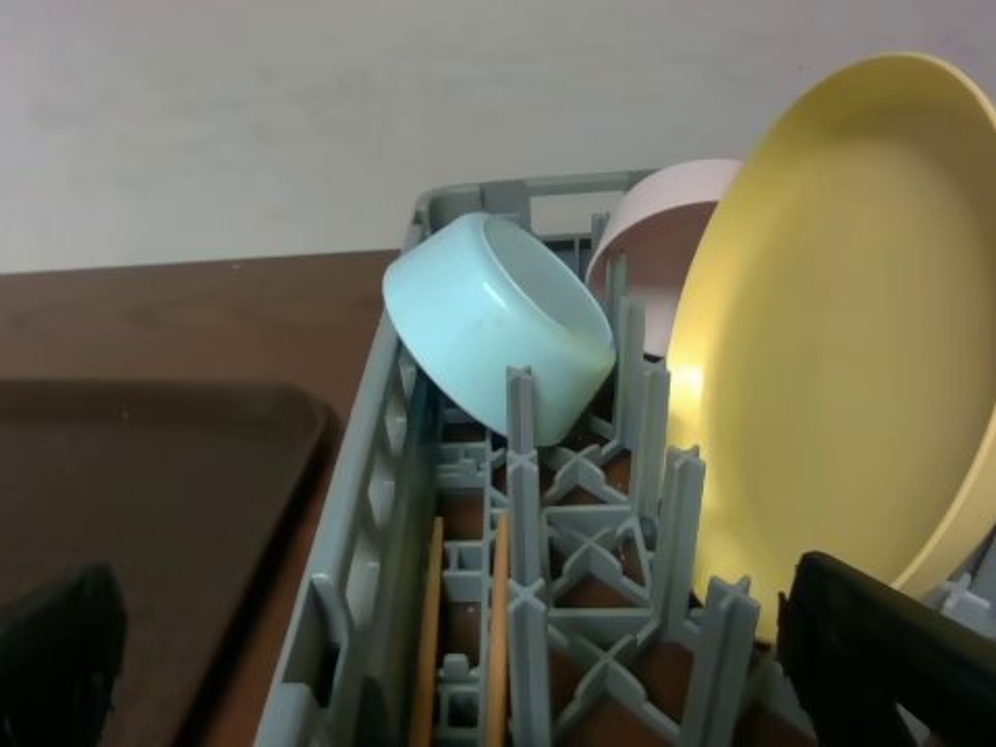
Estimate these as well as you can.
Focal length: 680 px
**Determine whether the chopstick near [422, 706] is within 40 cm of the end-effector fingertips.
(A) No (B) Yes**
B

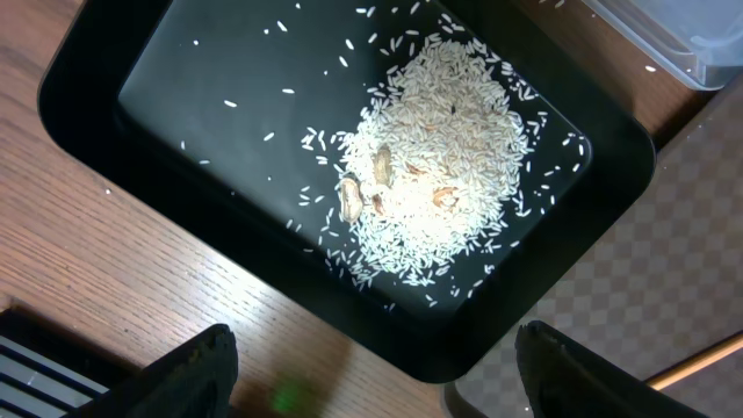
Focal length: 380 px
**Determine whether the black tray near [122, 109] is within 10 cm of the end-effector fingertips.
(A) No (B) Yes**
A

